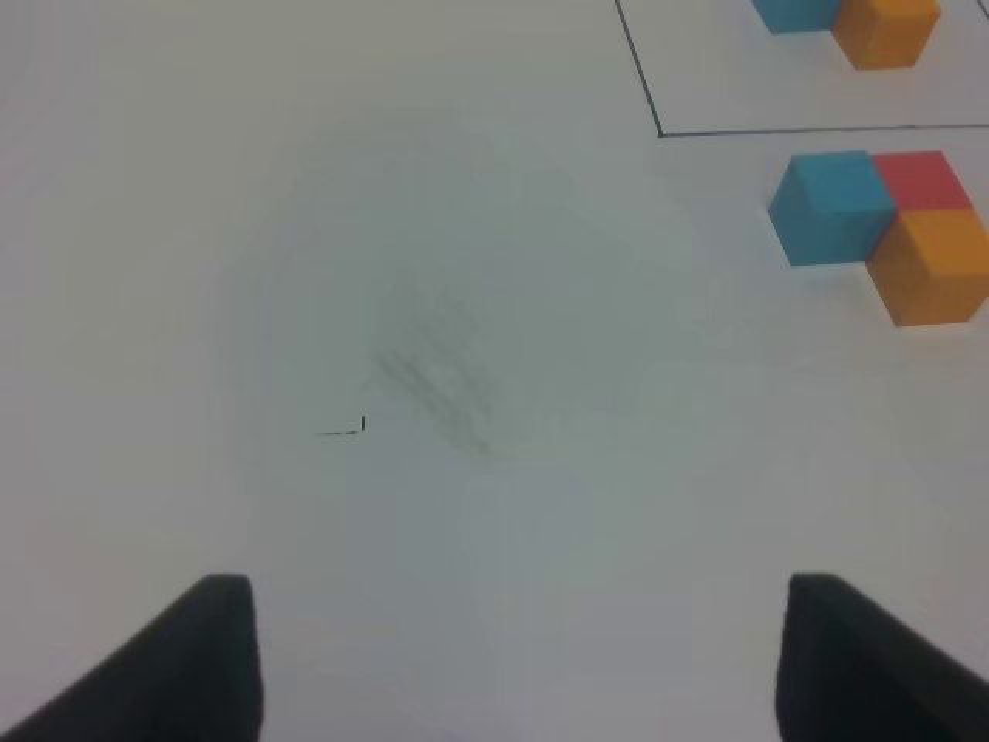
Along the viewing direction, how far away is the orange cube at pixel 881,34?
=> 53.4cm
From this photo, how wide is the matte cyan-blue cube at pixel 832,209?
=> 6.0cm
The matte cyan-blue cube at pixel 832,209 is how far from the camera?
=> 43.5cm
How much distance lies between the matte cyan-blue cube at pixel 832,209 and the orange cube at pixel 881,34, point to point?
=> 16.4cm
